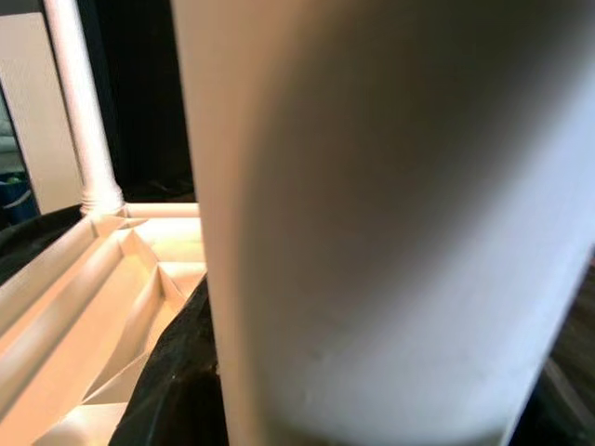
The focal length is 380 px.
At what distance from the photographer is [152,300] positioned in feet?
1.108

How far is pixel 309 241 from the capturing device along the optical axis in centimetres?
5.5

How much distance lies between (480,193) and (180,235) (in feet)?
1.449

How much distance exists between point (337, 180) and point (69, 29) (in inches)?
20.14

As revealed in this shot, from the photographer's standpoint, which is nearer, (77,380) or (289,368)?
(289,368)

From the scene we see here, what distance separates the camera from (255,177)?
5.3 cm

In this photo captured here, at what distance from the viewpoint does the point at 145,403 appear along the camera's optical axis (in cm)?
5.9

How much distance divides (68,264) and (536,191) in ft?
1.441

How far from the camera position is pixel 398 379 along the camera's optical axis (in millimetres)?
62

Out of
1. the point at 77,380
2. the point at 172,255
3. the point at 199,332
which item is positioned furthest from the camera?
the point at 172,255

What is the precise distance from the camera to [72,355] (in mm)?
282

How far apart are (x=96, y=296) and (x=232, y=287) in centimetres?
34.3

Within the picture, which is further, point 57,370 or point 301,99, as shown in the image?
point 57,370

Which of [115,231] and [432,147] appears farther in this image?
[115,231]

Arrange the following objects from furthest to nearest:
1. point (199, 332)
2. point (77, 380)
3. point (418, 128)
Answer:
point (77, 380) → point (199, 332) → point (418, 128)

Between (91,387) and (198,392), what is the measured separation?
228 millimetres

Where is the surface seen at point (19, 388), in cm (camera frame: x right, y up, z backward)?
(-18.7, -11.6, -25.2)

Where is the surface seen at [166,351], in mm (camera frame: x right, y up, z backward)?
(-24, -24, -67)

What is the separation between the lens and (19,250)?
0.454 metres

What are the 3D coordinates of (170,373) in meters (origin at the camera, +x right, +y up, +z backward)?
(-0.021, -0.026, -0.063)

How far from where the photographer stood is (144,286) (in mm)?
364

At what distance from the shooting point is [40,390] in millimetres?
252

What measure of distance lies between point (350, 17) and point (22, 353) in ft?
1.111
